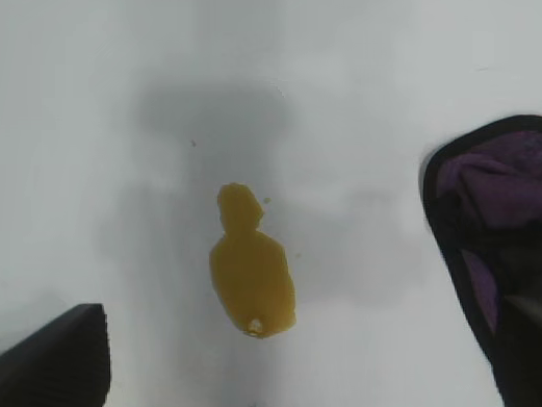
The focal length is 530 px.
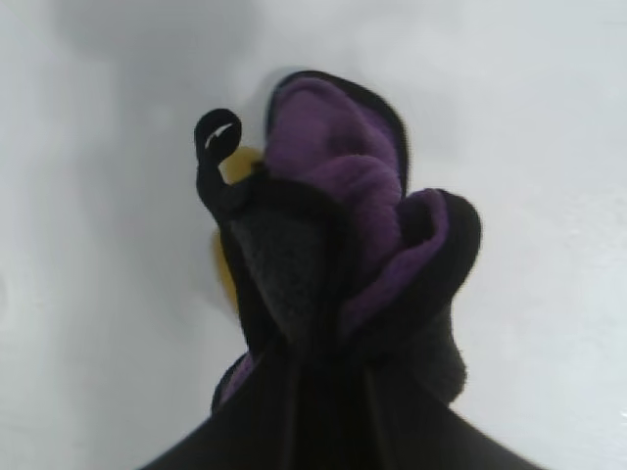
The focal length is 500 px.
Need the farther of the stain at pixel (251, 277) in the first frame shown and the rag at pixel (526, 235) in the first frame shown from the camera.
the stain
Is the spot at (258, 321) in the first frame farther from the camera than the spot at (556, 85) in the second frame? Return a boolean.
true
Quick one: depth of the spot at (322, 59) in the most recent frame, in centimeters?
roughly 20.5 cm
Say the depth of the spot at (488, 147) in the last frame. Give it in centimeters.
roughly 19.5 cm
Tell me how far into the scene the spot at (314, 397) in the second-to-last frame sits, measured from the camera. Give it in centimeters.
roughly 27.4 cm
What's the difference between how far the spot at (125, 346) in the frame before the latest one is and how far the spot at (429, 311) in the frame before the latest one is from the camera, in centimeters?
roughly 5.7 cm
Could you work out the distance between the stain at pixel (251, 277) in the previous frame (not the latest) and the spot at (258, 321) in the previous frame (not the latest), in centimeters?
roughly 2.4 cm
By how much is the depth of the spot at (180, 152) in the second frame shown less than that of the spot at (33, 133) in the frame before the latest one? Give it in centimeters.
14.4 cm
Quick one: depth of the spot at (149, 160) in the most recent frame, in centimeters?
roughly 22.0 cm
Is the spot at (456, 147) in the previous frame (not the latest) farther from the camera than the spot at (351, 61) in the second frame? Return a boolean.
true
